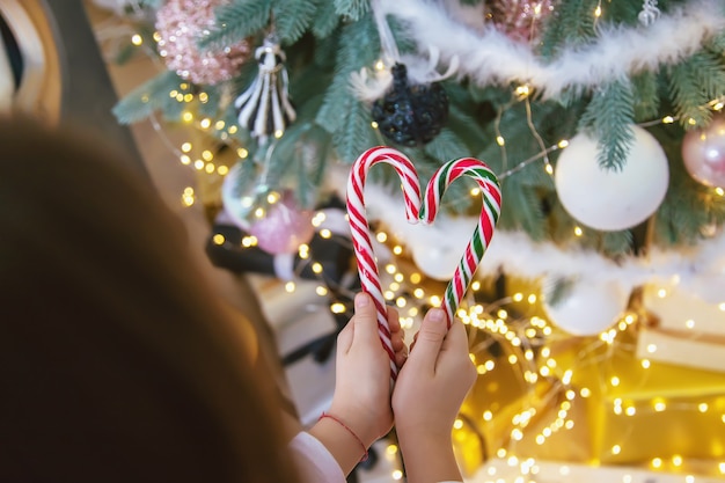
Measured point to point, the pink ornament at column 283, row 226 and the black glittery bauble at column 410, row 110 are 29.1 centimeters apart.
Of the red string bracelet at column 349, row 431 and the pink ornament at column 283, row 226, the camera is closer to the red string bracelet.
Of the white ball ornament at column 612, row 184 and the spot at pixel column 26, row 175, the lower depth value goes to the spot at pixel column 26, row 175.
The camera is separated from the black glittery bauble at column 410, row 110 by 97.4 centimeters.
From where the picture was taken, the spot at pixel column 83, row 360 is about 62.6 centimeters away.
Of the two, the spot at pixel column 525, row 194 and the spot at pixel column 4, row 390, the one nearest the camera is the spot at pixel column 4, row 390.
